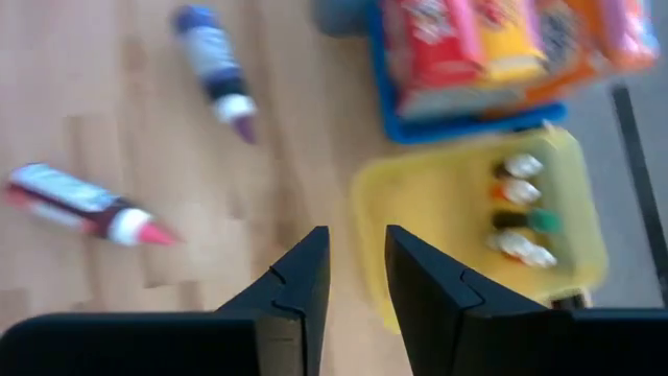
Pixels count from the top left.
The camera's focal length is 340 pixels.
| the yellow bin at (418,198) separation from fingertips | 217 mm |
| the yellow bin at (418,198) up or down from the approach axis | down |
